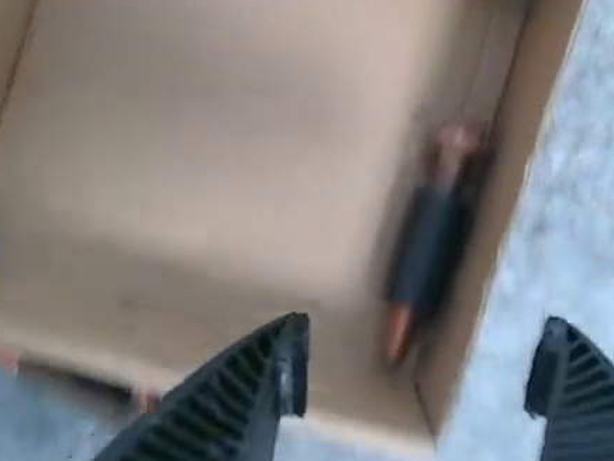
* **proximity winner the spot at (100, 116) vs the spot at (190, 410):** The spot at (190, 410).
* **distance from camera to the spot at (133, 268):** 20.6 centimetres.
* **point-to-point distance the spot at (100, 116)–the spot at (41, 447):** 10.8 centimetres.
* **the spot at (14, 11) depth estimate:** 19.3 centimetres.
